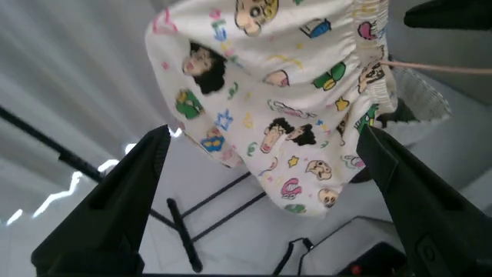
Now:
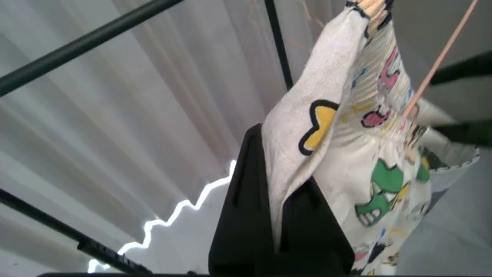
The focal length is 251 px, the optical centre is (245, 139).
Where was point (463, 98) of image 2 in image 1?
[449, 55]
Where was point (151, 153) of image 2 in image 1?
[130, 79]
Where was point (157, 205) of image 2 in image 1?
[137, 134]
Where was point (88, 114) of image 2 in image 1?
[60, 27]
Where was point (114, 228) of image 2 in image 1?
[94, 152]
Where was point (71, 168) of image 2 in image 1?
[44, 86]
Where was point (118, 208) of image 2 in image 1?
[97, 132]
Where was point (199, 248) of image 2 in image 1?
[177, 178]
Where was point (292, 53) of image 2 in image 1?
out of view
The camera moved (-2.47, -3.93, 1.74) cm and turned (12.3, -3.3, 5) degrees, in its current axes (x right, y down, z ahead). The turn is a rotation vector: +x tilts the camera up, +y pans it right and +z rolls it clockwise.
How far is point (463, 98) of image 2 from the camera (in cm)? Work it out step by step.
Match in image 1: (449, 55)
Lens distortion: small
Corrected for the turn = (449, 55) rotated by (-12.3, 3.3, -5) degrees = (456, 92)
Shift in x = 456 - 463 = -7 px, too small to triangulate
Depth: about 130.5 cm
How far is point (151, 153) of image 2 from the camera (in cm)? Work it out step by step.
Match in image 1: (130, 79)
Lens distortion: small
Corrected for the turn = (130, 79) rotated by (-12.3, 3.3, -5) degrees = (147, 144)
Shift in y = 144 - 153 = -9 px, too small to triangulate
Depth: about 102.2 cm
